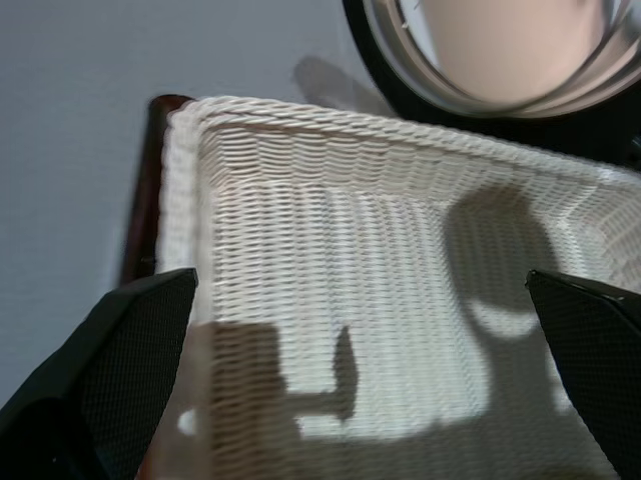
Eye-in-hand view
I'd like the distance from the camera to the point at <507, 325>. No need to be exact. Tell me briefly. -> I'd estimate 31 centimeters.
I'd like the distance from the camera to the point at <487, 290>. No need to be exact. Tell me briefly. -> I'd estimate 32 centimeters.
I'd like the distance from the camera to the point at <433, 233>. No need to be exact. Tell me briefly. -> I'd estimate 31 centimeters.
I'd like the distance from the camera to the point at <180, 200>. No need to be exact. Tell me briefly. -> I'd estimate 20 centimeters.
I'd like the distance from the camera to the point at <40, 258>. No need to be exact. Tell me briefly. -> I'd estimate 53 centimeters.
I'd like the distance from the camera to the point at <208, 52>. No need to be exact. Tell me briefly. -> I'd estimate 73 centimeters.
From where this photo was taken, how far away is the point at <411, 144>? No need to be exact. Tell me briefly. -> About 27 centimeters from the camera.
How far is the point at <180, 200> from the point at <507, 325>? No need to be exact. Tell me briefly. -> I'd say 26 centimeters.
